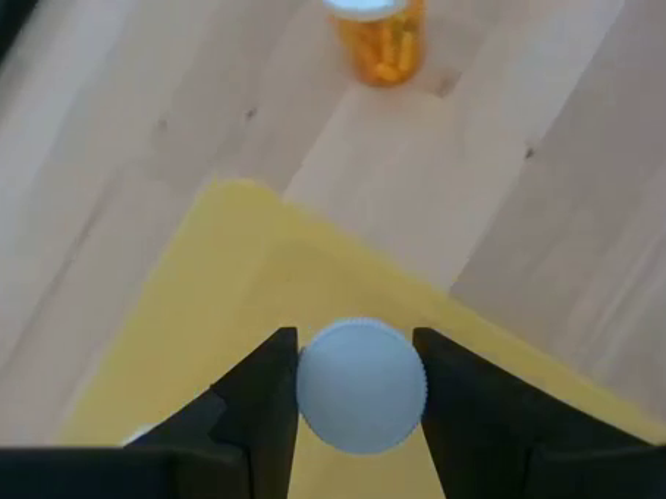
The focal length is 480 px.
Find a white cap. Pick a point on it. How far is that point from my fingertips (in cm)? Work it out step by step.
Where the fingertips would meet: pixel (359, 351), depth ≈ 11.0 cm
White cap: pixel (358, 385), depth ≈ 9.1 cm
Ahead = object depth − fingertip depth = 9.1 − 11.0 = -1.9 cm
Right of the fingertips ≈ -0.2 cm
Down from the fingertips ≈ 0.3 cm
Distance = √(ahead² + right² + down²) = √((-1.9)² + (-0.2)² + 0.3²) = 1.9 cm
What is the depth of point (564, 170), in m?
0.21
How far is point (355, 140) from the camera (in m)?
0.23
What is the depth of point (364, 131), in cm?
23.3
